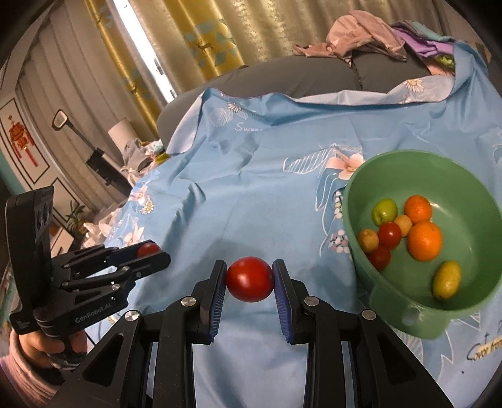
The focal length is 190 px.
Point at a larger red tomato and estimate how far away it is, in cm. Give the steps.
Location: (250, 276)
Endpoints: (249, 256), (249, 302)
Apparent size = 302 − 256 = 46 px
Real size ≈ 2.7 cm
Depth = focal length × real size / apparent size = 190 × 2.7 / 46 = 11.2 cm
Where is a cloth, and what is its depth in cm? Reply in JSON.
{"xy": [259, 176], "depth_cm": 34.8}
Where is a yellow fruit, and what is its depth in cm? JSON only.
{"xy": [368, 238], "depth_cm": 18.3}
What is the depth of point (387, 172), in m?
0.193
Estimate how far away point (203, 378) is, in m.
0.136
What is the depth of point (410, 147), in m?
0.268
